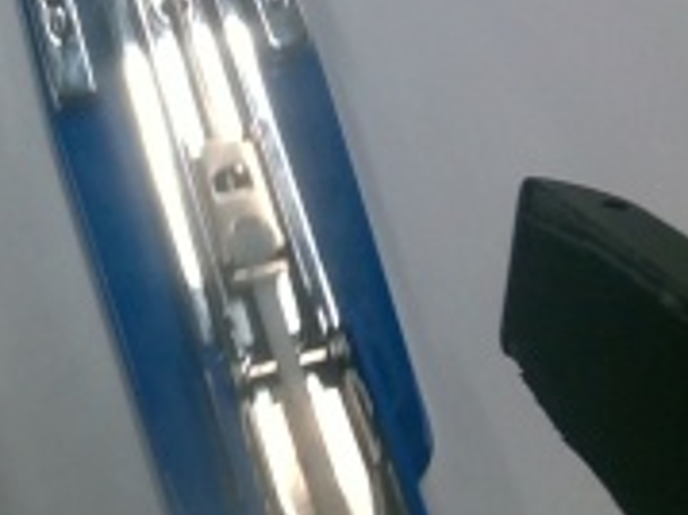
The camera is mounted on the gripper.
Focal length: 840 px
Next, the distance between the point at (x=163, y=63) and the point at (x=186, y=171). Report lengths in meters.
0.021 m
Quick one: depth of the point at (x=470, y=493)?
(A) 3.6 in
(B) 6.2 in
B
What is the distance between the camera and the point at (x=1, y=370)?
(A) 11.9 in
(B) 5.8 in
B
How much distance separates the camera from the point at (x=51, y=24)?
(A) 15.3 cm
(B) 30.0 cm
A
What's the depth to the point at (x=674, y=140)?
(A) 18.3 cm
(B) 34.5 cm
A
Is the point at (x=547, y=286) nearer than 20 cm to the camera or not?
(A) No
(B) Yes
B
